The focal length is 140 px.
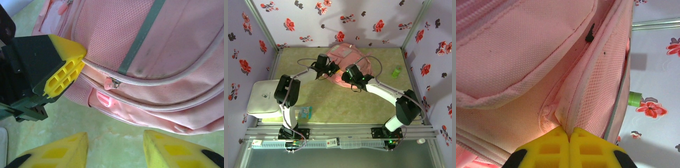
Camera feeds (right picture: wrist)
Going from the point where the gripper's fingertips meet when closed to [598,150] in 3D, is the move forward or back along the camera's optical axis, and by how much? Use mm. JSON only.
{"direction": "back", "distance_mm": 28}

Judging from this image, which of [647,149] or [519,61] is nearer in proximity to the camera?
[519,61]

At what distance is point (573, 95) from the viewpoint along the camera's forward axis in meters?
0.08

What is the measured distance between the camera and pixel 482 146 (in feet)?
0.24

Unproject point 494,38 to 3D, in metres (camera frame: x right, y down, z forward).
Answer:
(-0.034, -0.021, 0.063)

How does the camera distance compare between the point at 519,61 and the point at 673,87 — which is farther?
the point at 673,87

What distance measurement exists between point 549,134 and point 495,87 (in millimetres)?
40

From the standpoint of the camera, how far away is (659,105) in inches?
22.71

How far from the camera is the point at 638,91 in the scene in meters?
0.63

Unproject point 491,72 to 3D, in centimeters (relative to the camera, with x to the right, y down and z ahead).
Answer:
(-3.5, -0.5, 6.1)

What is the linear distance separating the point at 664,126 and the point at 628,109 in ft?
0.50

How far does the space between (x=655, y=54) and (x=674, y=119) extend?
28.0cm

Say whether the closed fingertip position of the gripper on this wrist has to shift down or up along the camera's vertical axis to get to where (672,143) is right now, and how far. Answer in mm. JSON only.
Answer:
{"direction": "down", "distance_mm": 207}

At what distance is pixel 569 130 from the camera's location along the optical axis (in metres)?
0.08

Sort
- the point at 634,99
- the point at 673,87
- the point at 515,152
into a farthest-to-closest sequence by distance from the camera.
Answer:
1. the point at 673,87
2. the point at 634,99
3. the point at 515,152

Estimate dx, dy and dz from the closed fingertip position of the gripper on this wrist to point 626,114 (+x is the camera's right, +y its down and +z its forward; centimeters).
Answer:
(27.6, 11.7, 55.1)

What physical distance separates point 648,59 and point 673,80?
5.11 inches

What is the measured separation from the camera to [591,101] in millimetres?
89

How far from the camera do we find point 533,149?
2.54 inches

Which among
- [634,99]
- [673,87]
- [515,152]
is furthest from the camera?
[673,87]

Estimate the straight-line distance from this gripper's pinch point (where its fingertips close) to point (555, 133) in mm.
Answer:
16

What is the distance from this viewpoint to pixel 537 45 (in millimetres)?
72

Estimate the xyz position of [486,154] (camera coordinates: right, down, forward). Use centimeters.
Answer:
(-4.5, 3.9, 7.6)

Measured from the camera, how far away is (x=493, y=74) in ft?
0.20

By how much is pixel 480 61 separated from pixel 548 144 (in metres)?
0.05

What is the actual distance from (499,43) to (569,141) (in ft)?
0.20
